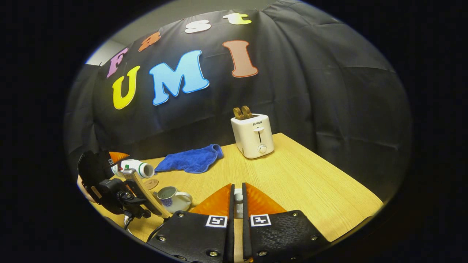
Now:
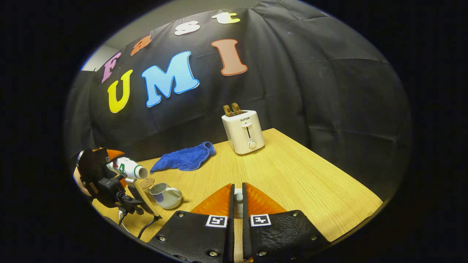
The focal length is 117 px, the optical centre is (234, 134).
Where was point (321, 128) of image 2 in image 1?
[328, 134]
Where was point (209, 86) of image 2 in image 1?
[219, 87]
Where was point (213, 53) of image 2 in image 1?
[224, 53]
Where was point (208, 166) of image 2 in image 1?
[216, 169]
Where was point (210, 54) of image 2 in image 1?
[221, 54]
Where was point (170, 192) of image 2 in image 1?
[179, 197]
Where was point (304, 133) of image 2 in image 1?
[312, 139]
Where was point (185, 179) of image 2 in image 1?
[192, 182]
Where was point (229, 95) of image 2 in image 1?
[238, 97]
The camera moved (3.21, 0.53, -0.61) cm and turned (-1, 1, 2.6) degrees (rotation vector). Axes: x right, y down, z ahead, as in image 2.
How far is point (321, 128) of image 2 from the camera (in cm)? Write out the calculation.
In image 1: (328, 134)
Lens distortion: too large to triangulate
Depth ≈ 43.5 cm
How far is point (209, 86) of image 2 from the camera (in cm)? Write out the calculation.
In image 1: (219, 87)
Lens distortion: too large to triangulate
Depth ≈ 59.6 cm
